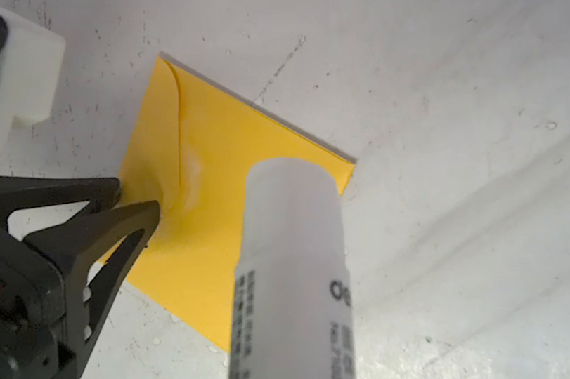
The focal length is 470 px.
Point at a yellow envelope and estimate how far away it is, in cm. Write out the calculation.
Location: (204, 135)
Endpoints: (153, 299), (258, 110)
Size in the image = √((258 - 153)² + (299 - 110)²) = 216 px
Actual size ≈ 11.1 cm
Depth = focal length × actual size / size in the image = 470 × 11.1 / 216 = 24.2 cm
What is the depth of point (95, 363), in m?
0.267
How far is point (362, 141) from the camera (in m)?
0.211
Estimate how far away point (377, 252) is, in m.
0.213
